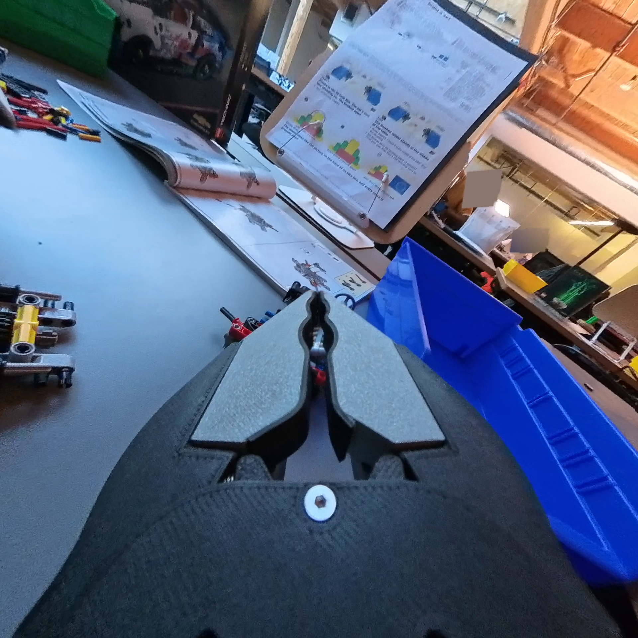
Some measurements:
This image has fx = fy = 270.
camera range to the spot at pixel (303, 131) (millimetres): 495
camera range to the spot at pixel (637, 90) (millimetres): 3722
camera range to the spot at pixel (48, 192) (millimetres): 227
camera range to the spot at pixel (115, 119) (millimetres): 393
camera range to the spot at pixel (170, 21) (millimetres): 503
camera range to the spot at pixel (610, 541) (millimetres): 189
